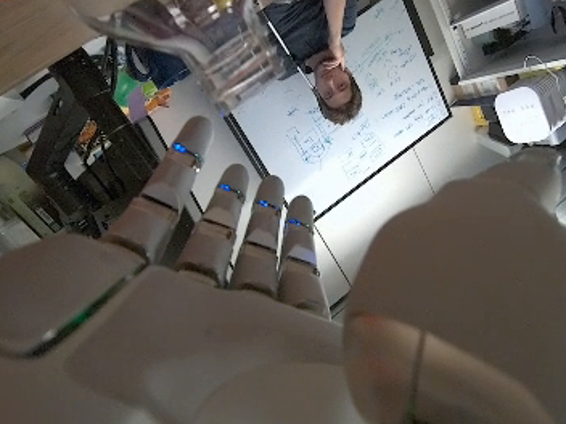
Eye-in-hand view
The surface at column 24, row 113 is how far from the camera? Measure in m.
roughly 0.71 m
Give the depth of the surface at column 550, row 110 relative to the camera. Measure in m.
roughly 1.69 m
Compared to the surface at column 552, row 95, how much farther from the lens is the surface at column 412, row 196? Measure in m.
roughly 0.74 m
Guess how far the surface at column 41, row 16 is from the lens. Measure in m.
roughly 0.31 m
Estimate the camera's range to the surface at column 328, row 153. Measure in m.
roughly 2.01 m
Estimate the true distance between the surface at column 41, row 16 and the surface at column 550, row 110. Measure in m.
roughly 2.13 m
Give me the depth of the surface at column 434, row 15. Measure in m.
roughly 2.10 m
